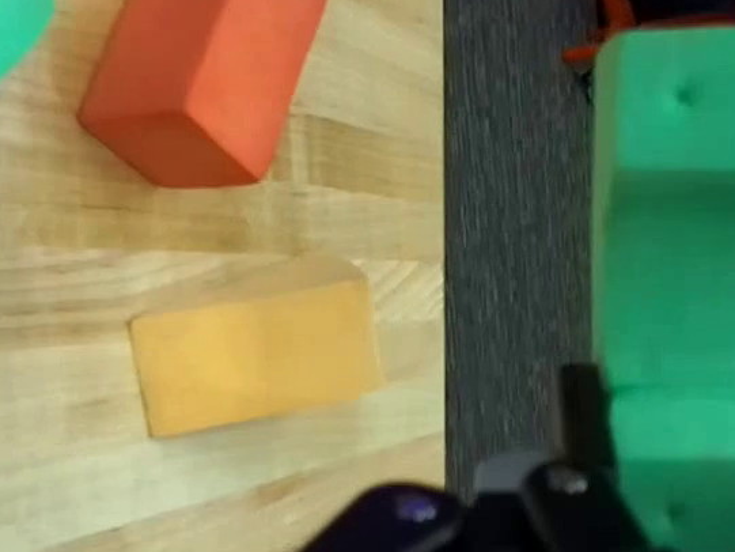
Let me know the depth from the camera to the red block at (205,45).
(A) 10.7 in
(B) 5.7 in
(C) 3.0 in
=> A
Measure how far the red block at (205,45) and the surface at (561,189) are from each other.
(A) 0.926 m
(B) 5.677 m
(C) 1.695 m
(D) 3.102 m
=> D
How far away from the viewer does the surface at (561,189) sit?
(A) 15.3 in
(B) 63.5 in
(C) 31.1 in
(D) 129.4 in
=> D
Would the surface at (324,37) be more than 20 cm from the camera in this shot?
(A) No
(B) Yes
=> B
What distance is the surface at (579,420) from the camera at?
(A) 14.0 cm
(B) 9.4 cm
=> A
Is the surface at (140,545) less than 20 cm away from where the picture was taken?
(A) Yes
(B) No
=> B
